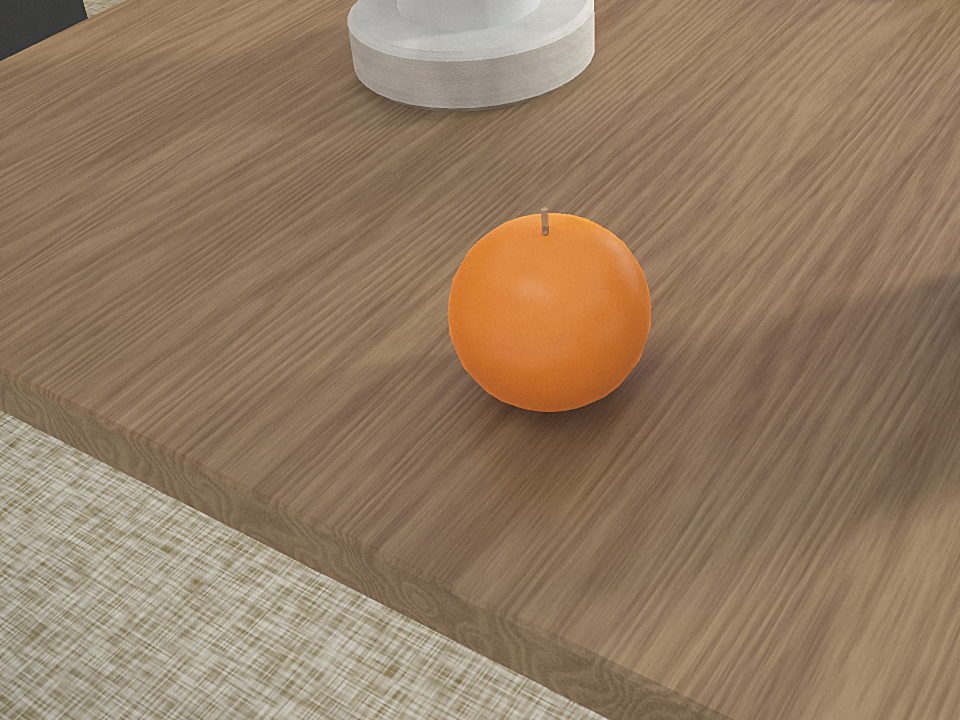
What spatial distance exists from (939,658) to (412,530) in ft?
0.559

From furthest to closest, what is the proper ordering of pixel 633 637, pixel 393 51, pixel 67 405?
pixel 393 51
pixel 67 405
pixel 633 637

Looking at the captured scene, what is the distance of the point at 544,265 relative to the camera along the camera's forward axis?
399 mm

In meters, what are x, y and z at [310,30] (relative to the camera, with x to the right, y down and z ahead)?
(-0.107, -0.208, 0.737)

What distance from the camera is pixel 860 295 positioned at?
483 mm

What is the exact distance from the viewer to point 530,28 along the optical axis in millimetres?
630

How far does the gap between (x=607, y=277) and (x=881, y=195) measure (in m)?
0.204

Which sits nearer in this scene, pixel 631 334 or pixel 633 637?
pixel 633 637

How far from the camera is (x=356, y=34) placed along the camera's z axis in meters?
0.648

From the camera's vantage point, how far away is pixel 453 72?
2.028 feet

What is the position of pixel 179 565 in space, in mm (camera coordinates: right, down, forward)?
(-383, 262, 1488)

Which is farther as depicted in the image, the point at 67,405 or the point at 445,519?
the point at 67,405

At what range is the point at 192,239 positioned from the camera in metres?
0.555

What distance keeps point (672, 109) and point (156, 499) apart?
115.2 centimetres

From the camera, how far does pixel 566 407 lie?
1.376 ft

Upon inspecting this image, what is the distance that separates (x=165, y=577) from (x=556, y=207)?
107.5 centimetres

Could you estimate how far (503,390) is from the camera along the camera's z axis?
1.363 feet

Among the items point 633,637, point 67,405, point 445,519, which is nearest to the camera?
point 633,637

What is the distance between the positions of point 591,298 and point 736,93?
0.281m

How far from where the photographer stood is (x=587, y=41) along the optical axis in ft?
2.138

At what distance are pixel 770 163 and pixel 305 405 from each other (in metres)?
0.265

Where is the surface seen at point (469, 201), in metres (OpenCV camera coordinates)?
(-0.005, -0.076, 0.563)
